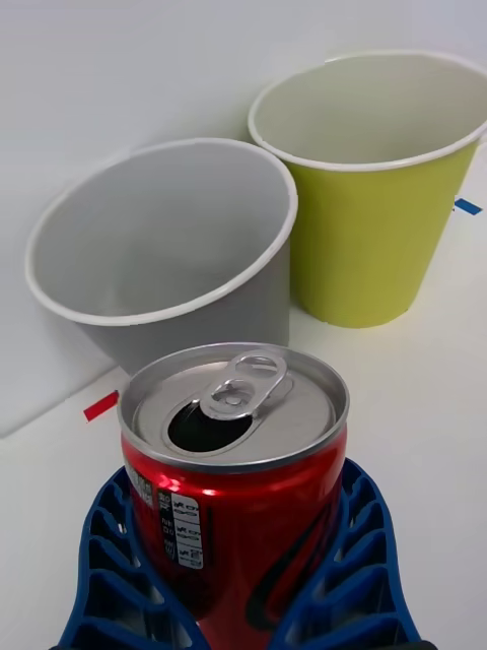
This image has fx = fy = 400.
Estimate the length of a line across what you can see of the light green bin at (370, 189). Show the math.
True size ≈ 28.8 cm
Edge pixels: (367, 54), (367, 327)
Size in pixels = 327 - 54 = 273 px
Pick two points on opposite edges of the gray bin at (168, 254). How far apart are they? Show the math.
True size ≈ 19.1 cm
Edge pixels: (26, 282), (290, 232)
Size in pixels = √((290 - 26)² + (282 - 232)²) = 269 px
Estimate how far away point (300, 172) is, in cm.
31.1
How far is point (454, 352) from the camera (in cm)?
43.8
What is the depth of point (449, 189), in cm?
33.4
